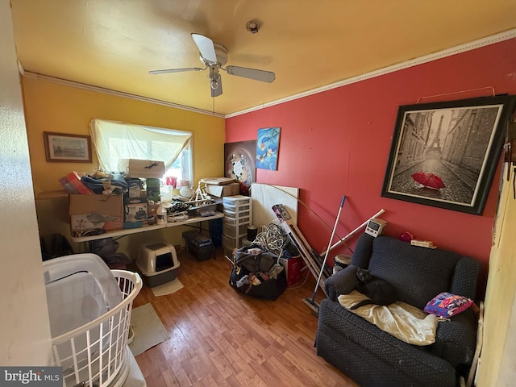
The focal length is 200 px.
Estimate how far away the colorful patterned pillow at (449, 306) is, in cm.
136.2
